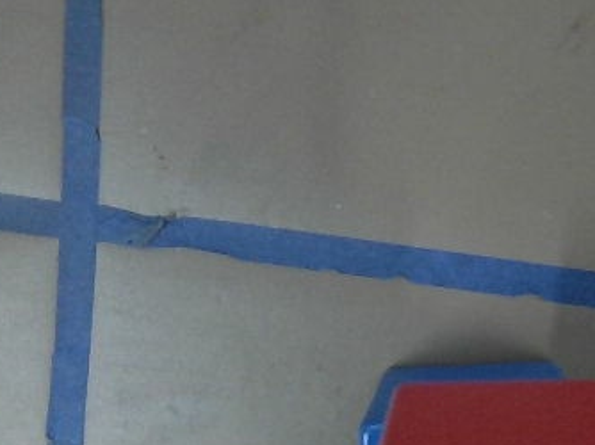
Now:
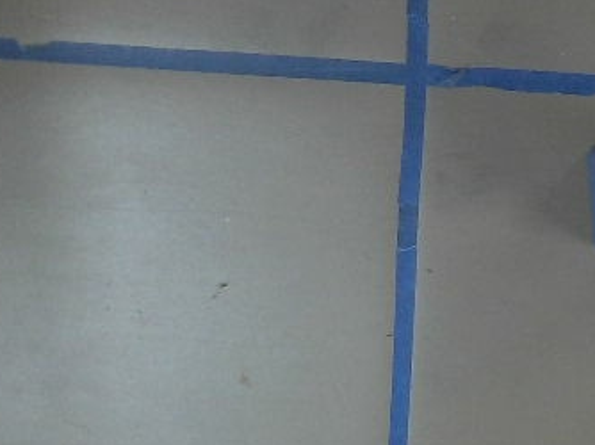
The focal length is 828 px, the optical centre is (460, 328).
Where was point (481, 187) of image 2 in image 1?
[194, 421]
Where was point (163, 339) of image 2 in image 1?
out of view
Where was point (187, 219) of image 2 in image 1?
out of view
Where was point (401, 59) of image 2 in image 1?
[52, 194]
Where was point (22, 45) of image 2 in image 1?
out of view
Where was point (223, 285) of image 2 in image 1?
out of view
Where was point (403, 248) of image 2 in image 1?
out of view
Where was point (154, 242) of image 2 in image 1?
out of view
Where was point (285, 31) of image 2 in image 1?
out of view
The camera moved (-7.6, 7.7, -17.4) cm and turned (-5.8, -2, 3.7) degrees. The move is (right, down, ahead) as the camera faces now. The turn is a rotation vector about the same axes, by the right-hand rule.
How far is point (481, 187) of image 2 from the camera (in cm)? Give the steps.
Match in image 1: (194, 421)
Lens distortion: small
With the camera's turn undone = (194, 421) rotated by (5.8, 2, -3.7) degrees = (231, 352)
Parallax in x = 231 - 481 = -250 px
Pixels from centre = 231 - 460 = -229 px
Depth = (focal length * move right - pixels from centre * move ahead) / parallax = (828 * (-7.6) - (-229) * (-17.4)) / (-250) = (-6292.8 - 3984.6) / (-250) = -10277.4 / (-250) = 41.1 cm
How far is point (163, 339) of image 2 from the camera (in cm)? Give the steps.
Match in image 1: out of view, so can't triangulate
Estimated depth: about 43.5 cm
